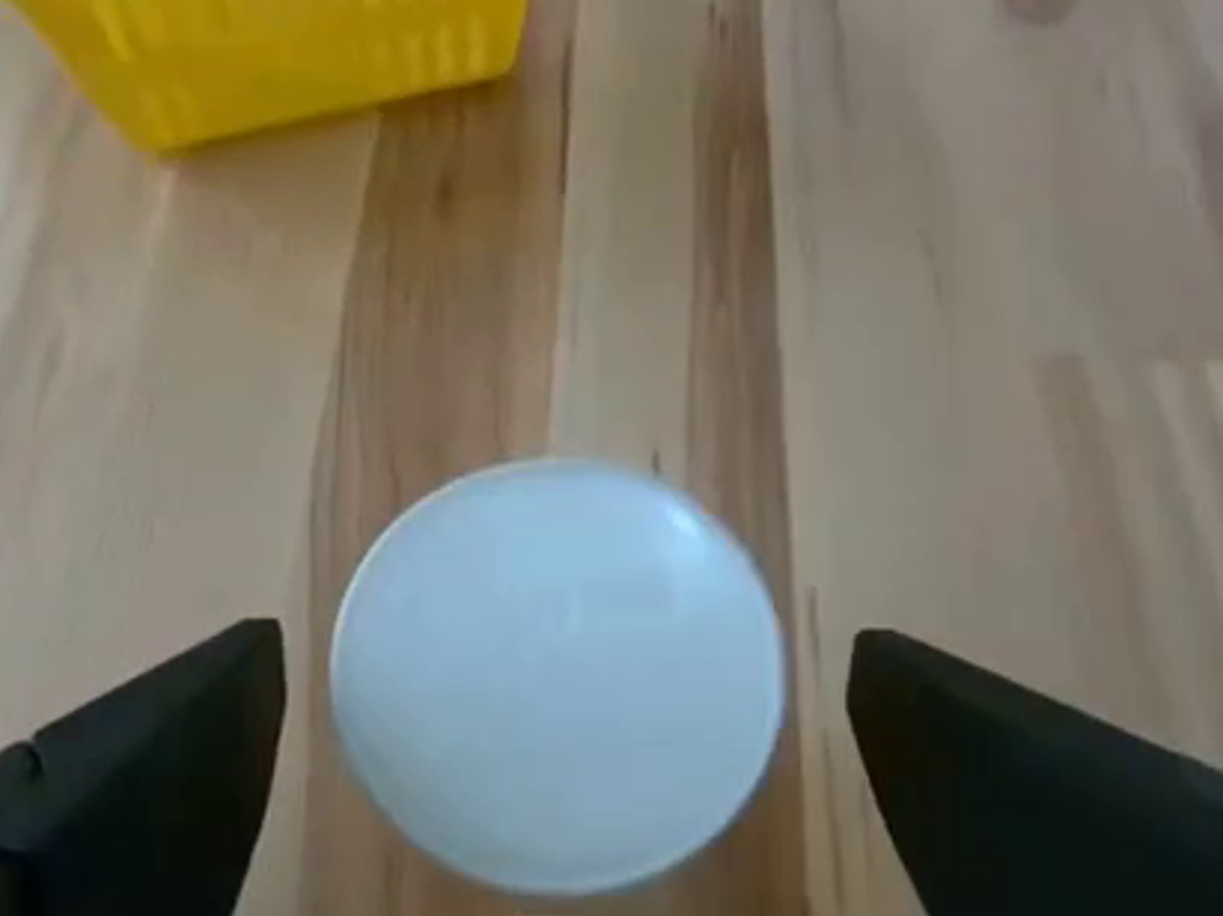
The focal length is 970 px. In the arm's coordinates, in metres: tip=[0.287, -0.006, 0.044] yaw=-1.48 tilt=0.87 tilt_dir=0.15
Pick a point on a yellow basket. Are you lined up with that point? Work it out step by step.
Yellow basket: at (212, 52)
Spot straight below the gripper: (584, 679)
Error right in the image ~ -0.067 m
Error up in the image ~ 0.136 m
Image right, in the arm's axes = (cos(yaw), sin(yaw)) = (cos(-1.48), sin(-1.48)) = (0.091, -0.996)
Image up, in the arm's axes = (-sin(yaw), cos(yaw)) = (0.996, 0.091)
Move = error right * image right + error up * image up = -0.067 * (0.091, -0.996) + 0.136 * (0.996, 0.091) = (0.129, 0.079) m
Target = tip + move = (0.287, -0.006) + (0.129, 0.079) = (0.416, 0.073) m
Distance to move = sqrt(0.129**2 + 0.079**2) = 0.151 m
Lined up (within 0.02 m)? 0.151 >= 0.02, so no
